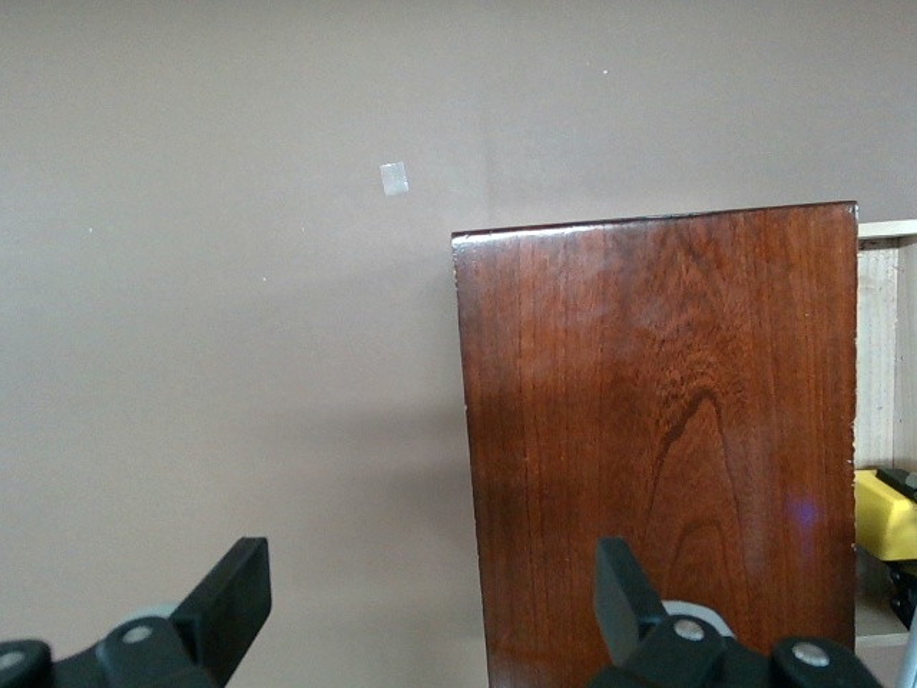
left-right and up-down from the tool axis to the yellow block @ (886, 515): 31.8 centimeters to the right and 7.9 centimeters down
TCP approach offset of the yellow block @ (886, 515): 23.2 centimeters
